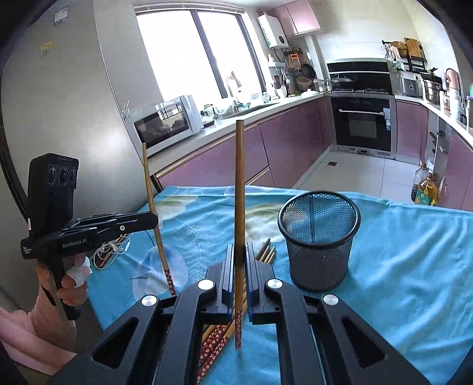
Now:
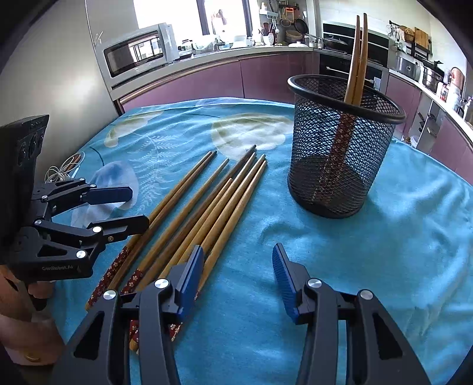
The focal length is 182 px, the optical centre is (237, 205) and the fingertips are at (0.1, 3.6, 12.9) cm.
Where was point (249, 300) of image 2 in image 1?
[258, 343]
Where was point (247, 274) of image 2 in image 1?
[258, 329]
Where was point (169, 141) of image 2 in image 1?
[206, 231]
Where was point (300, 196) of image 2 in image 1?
[295, 280]
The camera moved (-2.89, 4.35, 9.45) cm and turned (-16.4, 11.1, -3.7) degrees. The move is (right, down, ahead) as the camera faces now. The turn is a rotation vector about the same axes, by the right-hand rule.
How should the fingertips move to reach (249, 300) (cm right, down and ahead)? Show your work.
In image 1: (258, 343)
Lens distortion: too large to triangulate
Depth by eye: about 11.1 cm
Right of the camera: about 0.8 cm
Down from the camera: about 6.4 cm
From the fingertips = (right, down, depth) - fingertips = (0.8, 6.4, 11.1) - (0.1, 3.6, 12.9) = (0.7, 2.8, -1.8) cm
Between the fingers? no
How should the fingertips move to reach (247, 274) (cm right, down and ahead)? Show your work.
In image 1: (258, 329)
Lens distortion: too large to triangulate
Depth by eye: about 12.3 cm
Right of the camera: about 0.7 cm
Down from the camera: about 5.0 cm
From the fingertips = (right, down, depth) - fingertips = (0.7, 5.0, 12.3) - (0.1, 3.6, 12.9) = (0.6, 1.4, -0.6) cm
Between the fingers? maybe
